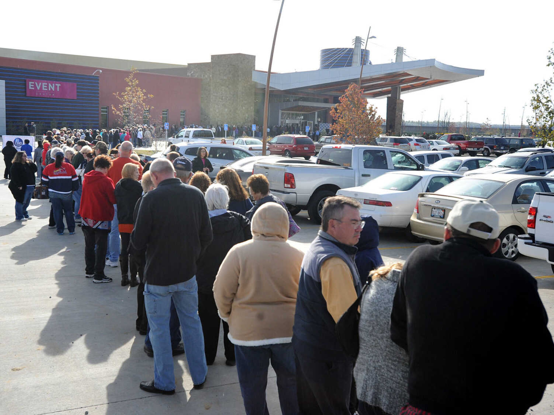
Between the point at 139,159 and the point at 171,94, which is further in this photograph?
the point at 171,94

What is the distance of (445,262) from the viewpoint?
7.29 feet

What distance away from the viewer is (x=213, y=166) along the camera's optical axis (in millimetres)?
17382

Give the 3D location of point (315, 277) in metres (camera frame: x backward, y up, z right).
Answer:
(-2.97, -0.42, 0.23)

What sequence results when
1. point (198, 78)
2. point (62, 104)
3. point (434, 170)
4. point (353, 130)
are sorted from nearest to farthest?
point (434, 170)
point (353, 130)
point (62, 104)
point (198, 78)

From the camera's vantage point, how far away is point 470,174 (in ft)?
41.0

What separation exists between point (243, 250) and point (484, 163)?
19781mm

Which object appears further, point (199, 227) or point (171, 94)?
point (171, 94)

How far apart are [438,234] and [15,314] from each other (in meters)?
7.20

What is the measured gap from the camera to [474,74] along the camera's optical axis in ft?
164

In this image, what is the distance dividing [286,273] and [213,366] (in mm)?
2057

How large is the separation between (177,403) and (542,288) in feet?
20.9

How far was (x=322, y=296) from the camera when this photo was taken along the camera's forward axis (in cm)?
296

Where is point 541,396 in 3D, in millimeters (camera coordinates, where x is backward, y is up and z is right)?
(-2221, -844, 1181)

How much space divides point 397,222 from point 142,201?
25.2ft

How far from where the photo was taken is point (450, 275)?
86.2 inches

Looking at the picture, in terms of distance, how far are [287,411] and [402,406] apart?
110 centimetres

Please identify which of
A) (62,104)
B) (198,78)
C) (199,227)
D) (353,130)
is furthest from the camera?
(198,78)

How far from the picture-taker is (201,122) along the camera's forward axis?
5971 cm

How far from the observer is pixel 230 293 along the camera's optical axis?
3500 mm

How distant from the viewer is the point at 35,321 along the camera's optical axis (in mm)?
5847

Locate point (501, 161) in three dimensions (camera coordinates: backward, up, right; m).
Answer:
(-19.78, 1.84, 8.95)

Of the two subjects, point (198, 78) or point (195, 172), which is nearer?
point (195, 172)
